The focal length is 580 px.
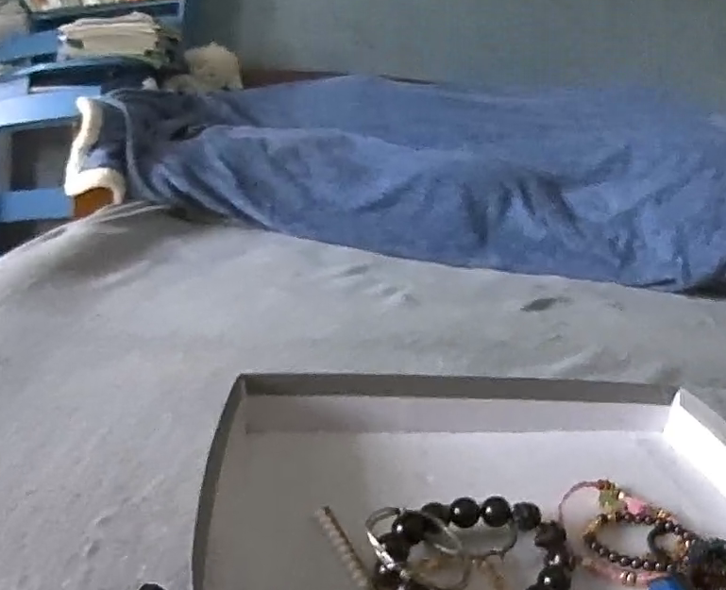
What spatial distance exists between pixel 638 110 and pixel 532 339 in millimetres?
875

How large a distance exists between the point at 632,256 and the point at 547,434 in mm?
706

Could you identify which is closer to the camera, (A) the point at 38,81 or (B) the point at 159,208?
(B) the point at 159,208

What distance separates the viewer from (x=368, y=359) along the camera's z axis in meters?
0.46

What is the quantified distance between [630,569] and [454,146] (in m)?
0.98

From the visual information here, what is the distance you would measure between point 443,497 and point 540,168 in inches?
34.99

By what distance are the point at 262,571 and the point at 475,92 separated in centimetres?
121.0

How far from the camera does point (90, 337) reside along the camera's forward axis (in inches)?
17.87

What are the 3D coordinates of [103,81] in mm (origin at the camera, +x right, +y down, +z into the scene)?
(-616, -537, 1235)

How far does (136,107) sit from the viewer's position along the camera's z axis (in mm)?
990

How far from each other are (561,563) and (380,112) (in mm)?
1085

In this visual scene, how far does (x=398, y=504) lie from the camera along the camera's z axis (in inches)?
10.56

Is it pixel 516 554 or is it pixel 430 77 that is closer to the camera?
pixel 516 554

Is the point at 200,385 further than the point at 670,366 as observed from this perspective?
No

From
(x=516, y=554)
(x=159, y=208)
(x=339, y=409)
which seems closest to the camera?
(x=516, y=554)

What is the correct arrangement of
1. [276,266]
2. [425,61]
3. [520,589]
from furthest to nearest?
[425,61] > [276,266] > [520,589]

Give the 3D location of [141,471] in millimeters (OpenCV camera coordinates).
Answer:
(-119, 88, 282)

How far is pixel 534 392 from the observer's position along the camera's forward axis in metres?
0.34

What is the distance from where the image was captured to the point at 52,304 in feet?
1.68

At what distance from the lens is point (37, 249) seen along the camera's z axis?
0.62m

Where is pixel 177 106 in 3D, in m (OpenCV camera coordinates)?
(-0.393, -0.417, 1.161)

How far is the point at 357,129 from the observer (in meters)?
1.17

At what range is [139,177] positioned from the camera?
3.082 ft
